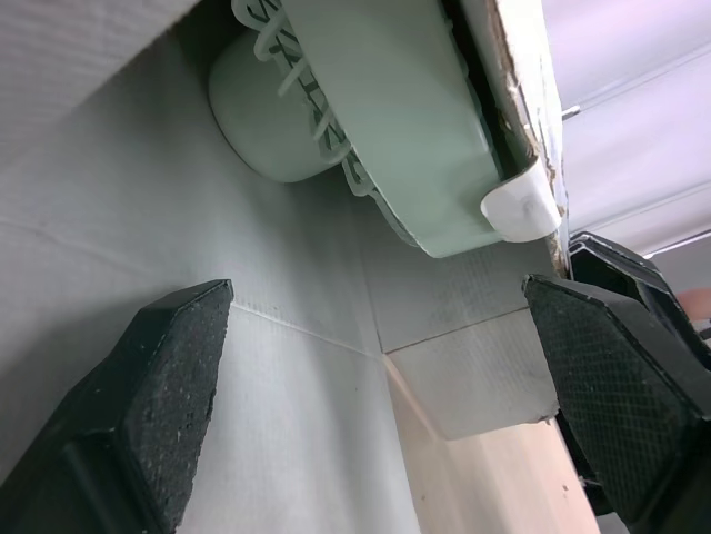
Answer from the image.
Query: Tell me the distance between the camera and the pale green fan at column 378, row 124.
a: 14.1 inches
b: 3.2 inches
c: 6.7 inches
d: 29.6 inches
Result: b
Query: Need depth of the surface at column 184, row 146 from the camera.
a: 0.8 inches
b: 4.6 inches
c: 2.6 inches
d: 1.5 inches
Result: b
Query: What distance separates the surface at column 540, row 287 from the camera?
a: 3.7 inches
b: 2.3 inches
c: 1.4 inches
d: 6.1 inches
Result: a
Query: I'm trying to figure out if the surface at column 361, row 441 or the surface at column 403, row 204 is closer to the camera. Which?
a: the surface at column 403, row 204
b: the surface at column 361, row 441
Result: a
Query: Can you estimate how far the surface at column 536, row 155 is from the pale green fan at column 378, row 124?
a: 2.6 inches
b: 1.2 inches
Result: b
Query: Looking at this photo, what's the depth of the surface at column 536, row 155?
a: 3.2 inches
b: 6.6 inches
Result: a
